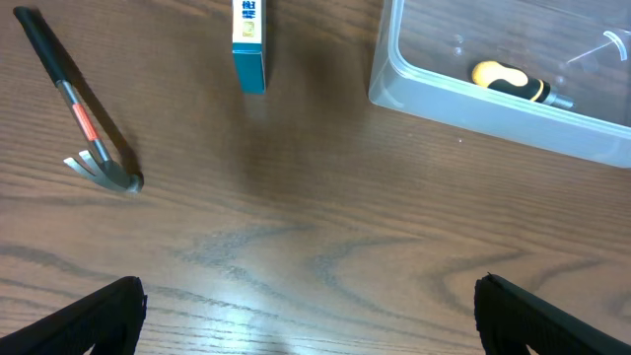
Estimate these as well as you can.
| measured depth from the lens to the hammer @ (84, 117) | 252 mm |
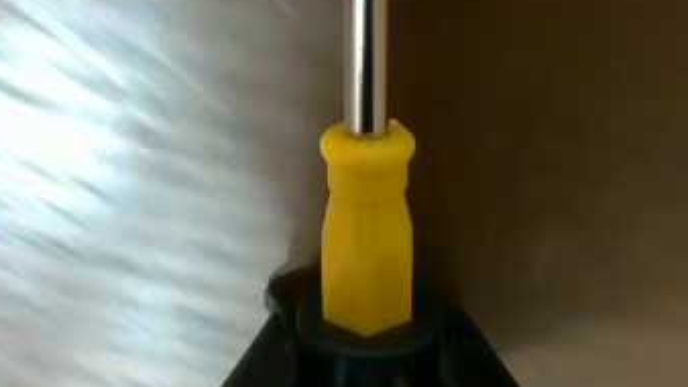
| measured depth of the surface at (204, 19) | 76 mm |
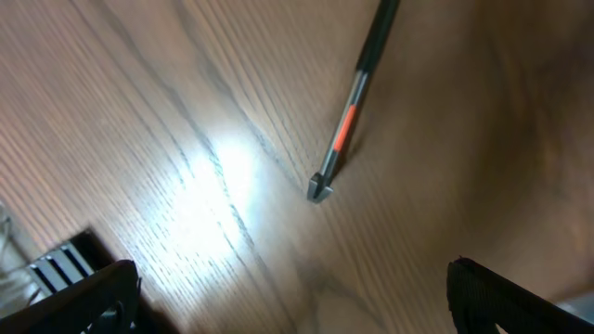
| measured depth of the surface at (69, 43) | 250 mm |
